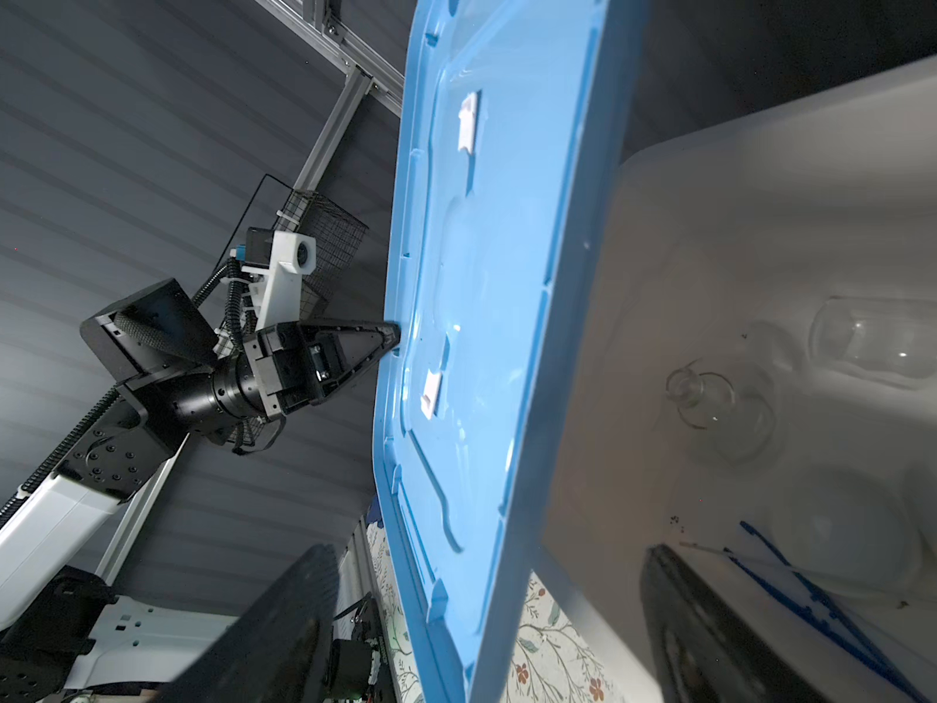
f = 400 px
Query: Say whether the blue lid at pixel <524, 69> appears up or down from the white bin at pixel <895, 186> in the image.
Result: up
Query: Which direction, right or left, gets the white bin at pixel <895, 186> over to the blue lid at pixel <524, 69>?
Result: left
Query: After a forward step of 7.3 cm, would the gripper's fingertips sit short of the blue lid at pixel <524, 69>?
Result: yes
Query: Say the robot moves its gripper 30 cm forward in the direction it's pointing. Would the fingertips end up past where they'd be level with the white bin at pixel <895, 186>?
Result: yes
